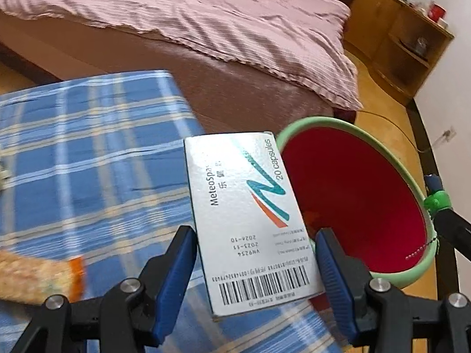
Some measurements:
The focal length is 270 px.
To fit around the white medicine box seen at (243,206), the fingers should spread 4.8 cm.
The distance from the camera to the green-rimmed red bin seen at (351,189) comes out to 44.6 cm.
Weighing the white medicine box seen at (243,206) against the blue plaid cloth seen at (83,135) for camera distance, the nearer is the white medicine box.
